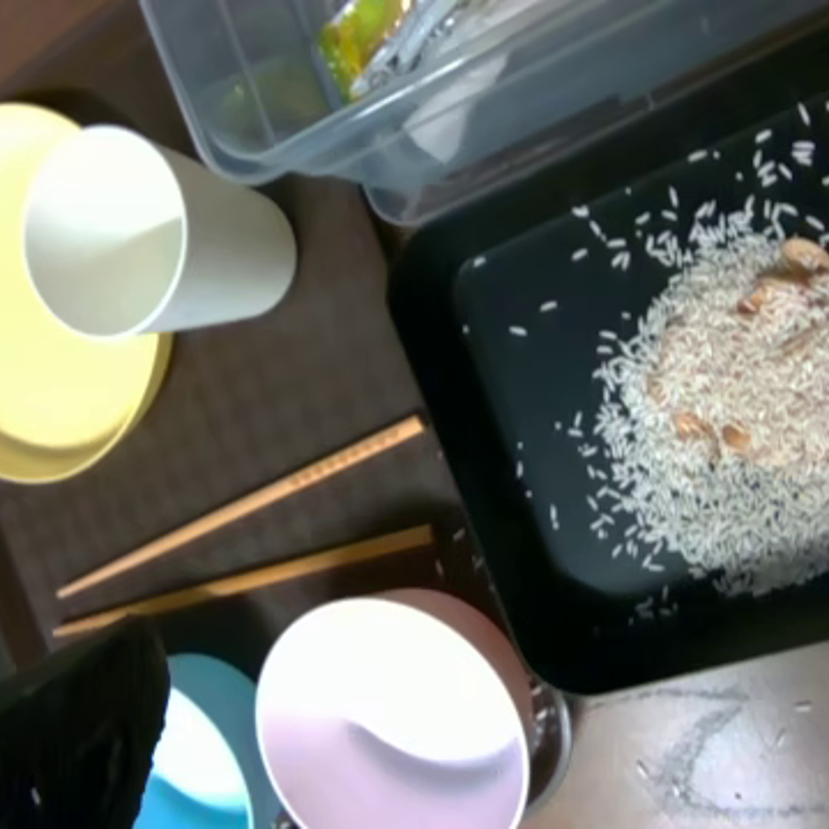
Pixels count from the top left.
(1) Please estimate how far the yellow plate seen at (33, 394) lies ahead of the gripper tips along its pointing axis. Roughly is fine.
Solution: Roughly 0.28 m
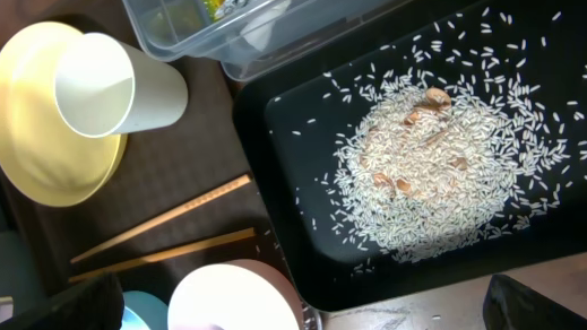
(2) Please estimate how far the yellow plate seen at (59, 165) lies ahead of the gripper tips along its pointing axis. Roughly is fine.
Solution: Roughly 0.28 m
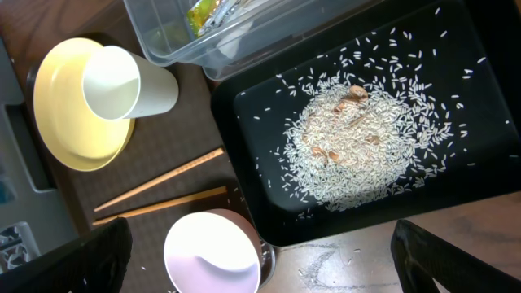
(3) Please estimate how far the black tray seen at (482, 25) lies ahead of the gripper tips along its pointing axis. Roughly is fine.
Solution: Roughly 0.19 m
